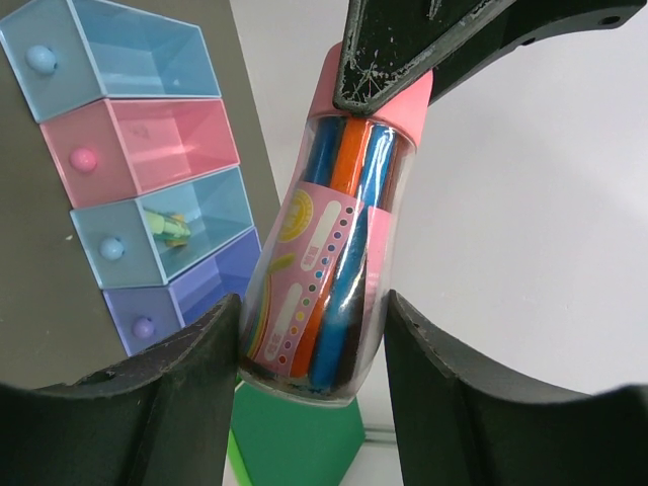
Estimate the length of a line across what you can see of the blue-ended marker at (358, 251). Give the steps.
Real size ≈ 8.5 cm
Endpoints: (323, 389), (390, 127)
Size in pixels = √((390 - 323)² + (389 - 127)²) = 270 px
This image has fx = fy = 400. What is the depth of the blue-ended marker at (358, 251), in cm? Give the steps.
Depth = focal length · real size / size in pixels = 400 · 8.5 / 270 = 12.6 cm
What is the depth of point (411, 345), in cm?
10.1
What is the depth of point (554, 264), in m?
0.595
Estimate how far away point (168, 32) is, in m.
0.398
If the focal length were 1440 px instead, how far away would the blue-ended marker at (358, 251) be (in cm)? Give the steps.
Depth = focal length · real size / size in pixels = 1440 · 8.5 / 270 = 45.3 cm
